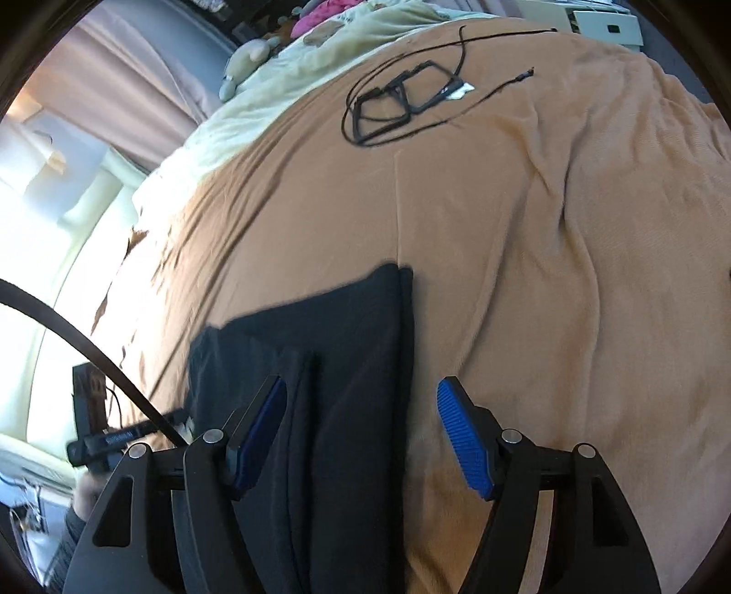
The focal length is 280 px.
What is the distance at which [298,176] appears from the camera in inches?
15.22

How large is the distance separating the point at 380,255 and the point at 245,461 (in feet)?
0.659

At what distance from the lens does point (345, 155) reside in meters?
0.343

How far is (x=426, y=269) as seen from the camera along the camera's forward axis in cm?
21.0

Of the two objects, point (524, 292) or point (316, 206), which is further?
point (316, 206)

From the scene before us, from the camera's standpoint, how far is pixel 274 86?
712 millimetres

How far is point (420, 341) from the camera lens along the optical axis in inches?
7.40

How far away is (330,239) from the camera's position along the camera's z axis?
28.8cm

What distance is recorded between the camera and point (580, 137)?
0.555 ft

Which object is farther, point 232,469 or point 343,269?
point 343,269

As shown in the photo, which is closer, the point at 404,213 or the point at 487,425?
the point at 487,425

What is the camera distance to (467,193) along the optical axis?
0.218 meters

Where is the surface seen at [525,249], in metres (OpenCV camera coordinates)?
(0.108, -0.039, 0.169)

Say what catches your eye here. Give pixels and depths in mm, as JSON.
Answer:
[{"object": "wrinkled soft orange-brown fleece blanket", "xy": [526, 220], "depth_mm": 176}]

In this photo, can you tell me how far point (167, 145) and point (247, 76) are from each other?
0.586 metres

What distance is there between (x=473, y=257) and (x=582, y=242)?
80mm

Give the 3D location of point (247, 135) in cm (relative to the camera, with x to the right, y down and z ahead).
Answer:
(-34.2, -51.1, 70.2)

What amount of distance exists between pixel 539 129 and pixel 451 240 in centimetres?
15.3
